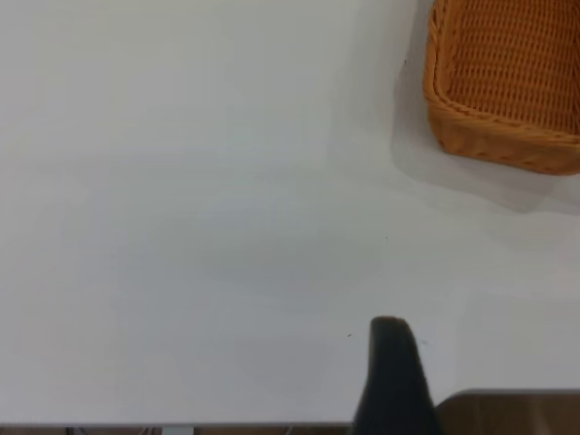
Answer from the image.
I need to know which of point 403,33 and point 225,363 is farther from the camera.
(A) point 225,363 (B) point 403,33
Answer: B
